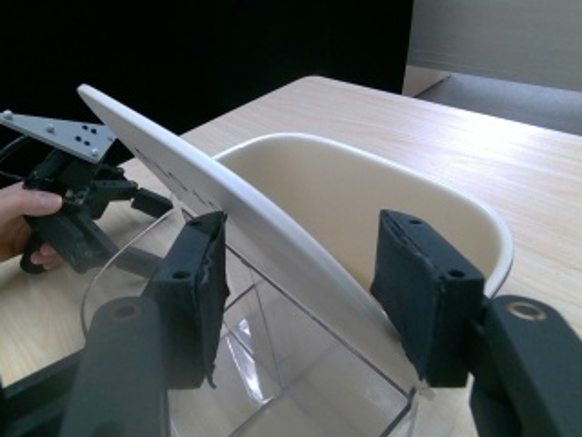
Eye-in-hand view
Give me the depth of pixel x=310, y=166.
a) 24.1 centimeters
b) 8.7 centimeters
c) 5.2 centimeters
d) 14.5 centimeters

a)

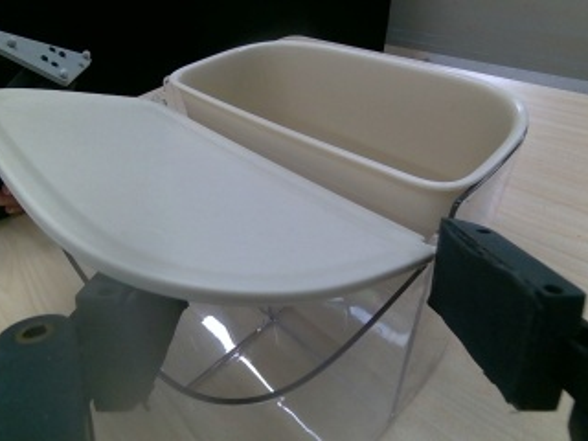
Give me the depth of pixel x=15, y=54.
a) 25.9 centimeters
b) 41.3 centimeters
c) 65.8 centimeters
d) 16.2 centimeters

a)

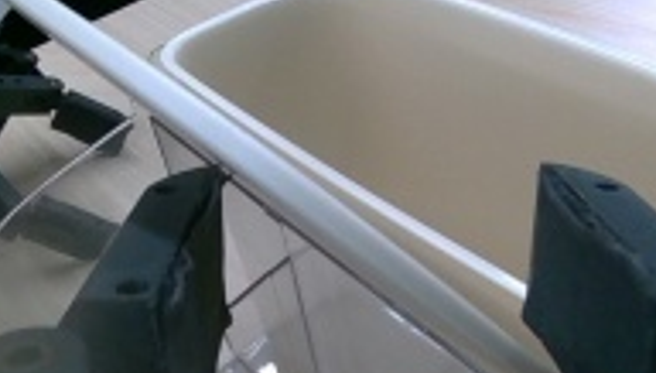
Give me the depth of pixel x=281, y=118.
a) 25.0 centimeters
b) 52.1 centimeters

a)

